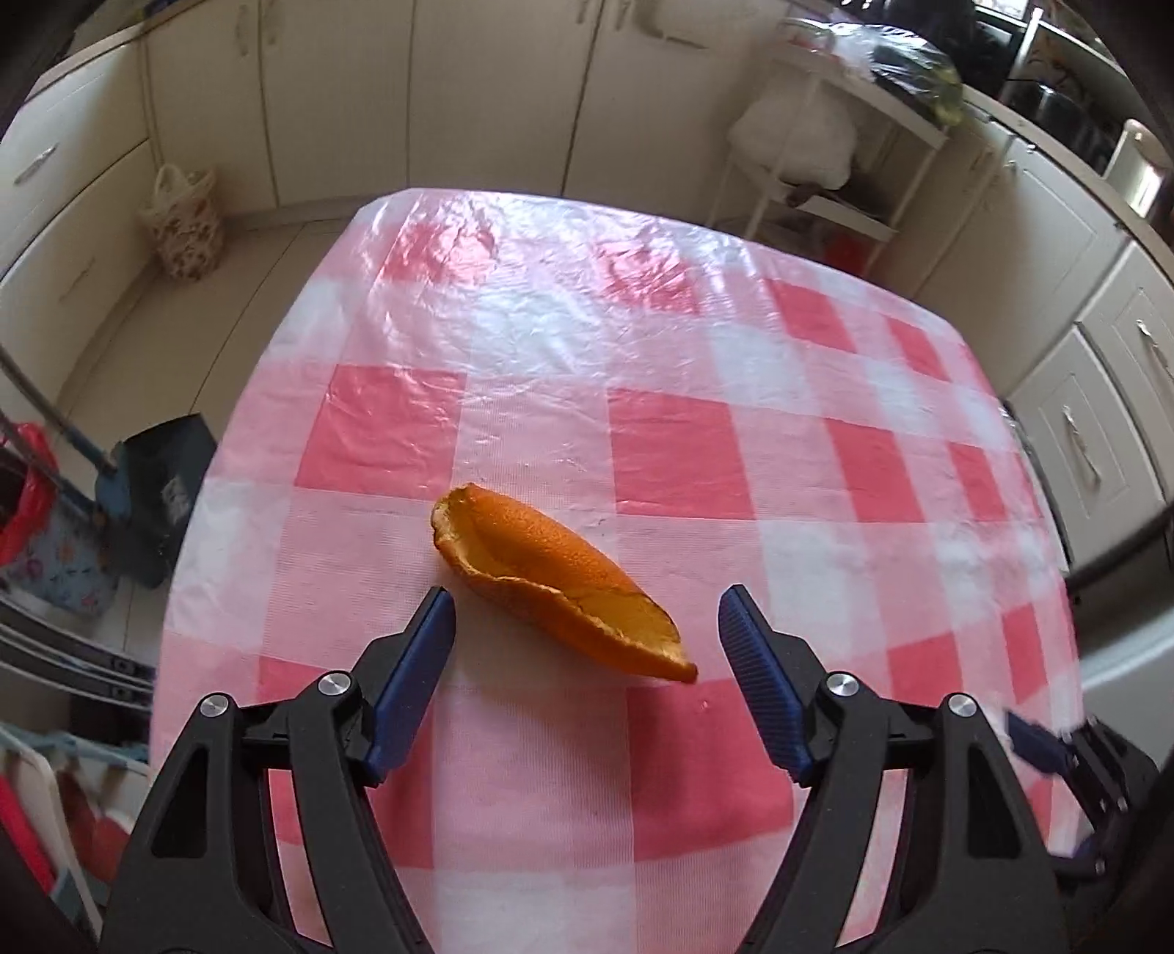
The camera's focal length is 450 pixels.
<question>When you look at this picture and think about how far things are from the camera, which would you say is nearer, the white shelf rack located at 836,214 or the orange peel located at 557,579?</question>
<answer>The orange peel</answer>
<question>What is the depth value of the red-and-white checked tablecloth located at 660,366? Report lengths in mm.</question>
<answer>189 mm</answer>
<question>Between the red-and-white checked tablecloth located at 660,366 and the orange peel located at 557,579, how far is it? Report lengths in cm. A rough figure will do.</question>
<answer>11 cm</answer>
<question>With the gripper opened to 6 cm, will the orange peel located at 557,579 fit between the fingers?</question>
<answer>Yes</answer>
